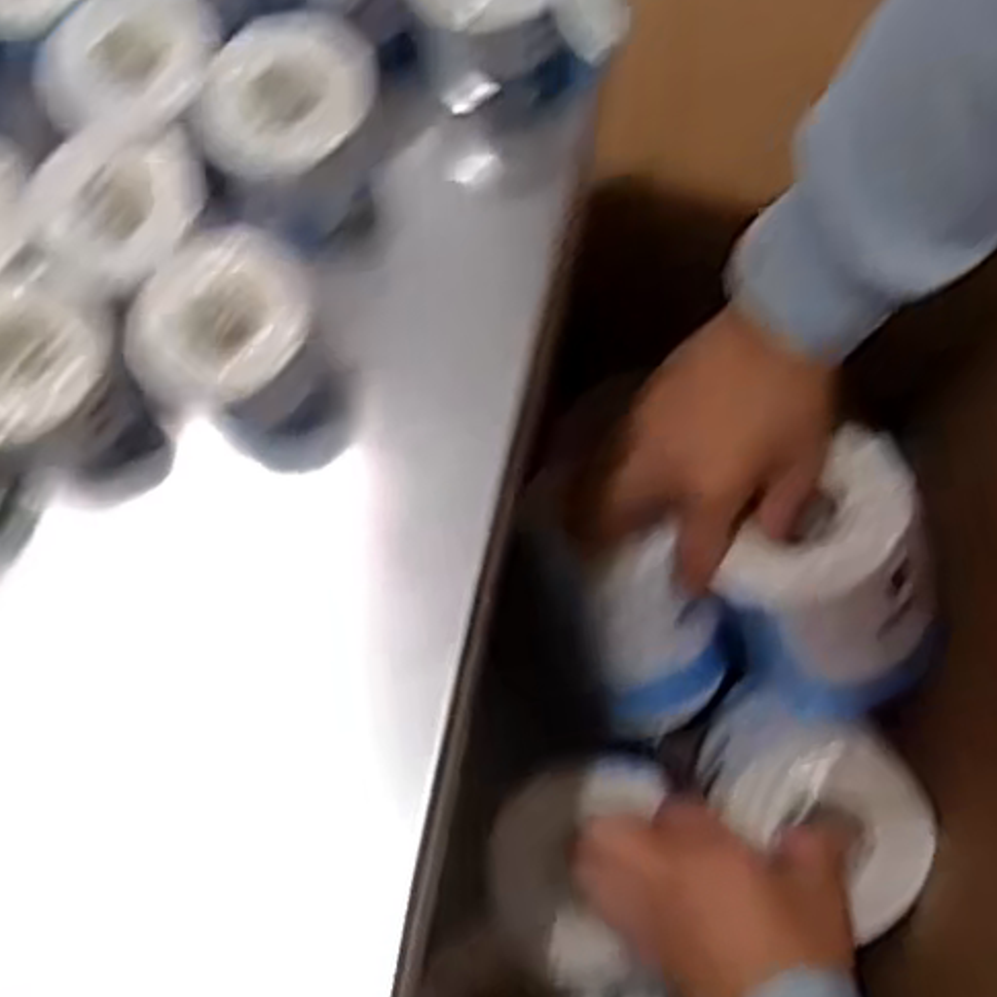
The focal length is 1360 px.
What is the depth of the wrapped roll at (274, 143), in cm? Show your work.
Opposite edges: (301, 9), (301, 245)
Real size: about 15.1 cm
Size in pixels = 245 - 9 = 236 px
Distance = focal length * real size / size in pixels = 1360 * 15.1 / 236 = 87.0 cm
